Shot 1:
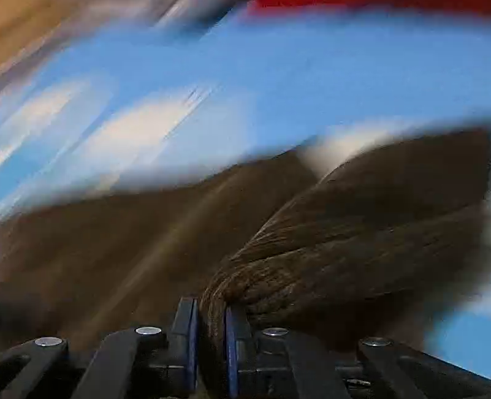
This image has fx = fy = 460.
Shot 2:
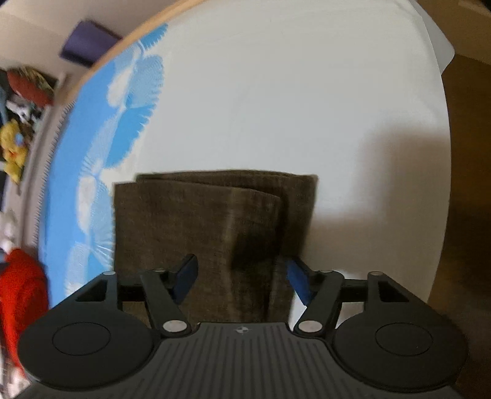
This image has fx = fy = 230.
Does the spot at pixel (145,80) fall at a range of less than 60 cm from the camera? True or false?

true

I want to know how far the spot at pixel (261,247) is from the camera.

16.7 cm

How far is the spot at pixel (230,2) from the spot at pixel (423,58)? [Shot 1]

44.9 cm

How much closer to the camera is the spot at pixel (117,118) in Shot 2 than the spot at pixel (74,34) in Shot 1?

66.7 cm

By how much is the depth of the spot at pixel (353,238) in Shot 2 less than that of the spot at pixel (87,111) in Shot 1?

52.7 cm

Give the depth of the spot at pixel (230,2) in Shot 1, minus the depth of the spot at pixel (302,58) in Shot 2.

64.8 cm

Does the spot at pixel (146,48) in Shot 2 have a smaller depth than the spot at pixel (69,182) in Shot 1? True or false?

true

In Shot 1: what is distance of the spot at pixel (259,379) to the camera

8.8 cm

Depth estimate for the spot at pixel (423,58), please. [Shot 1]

52.8 cm

